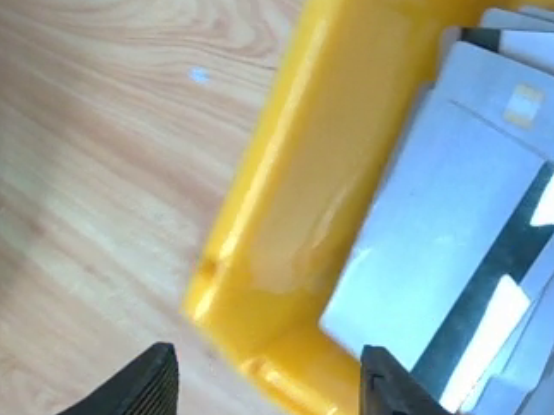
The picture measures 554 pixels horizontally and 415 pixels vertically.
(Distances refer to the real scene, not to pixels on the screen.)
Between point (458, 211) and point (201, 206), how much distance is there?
0.12 m

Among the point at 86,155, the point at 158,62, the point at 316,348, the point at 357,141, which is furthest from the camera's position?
the point at 86,155

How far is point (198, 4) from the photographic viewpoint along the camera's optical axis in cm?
29.7

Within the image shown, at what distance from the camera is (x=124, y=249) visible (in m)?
0.33

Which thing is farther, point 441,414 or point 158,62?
point 158,62

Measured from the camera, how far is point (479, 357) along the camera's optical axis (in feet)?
0.71

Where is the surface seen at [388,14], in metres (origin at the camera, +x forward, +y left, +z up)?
(0.193, -0.029, 0.049)

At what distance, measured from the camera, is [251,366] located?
0.24 m

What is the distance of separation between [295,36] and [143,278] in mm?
172

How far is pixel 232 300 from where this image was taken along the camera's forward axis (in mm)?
212

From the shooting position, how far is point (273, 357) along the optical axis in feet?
0.79

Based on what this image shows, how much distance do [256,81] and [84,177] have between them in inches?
4.02

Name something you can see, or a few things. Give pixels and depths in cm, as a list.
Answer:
- yellow tray (299, 196): 20.7 cm

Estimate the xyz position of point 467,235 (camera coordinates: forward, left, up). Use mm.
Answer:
(216, -56, -8)

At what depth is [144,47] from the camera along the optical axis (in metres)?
0.31

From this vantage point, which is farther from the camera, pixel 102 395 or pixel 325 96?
pixel 325 96

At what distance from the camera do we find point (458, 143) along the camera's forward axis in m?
0.22

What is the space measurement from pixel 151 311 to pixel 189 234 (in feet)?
0.14
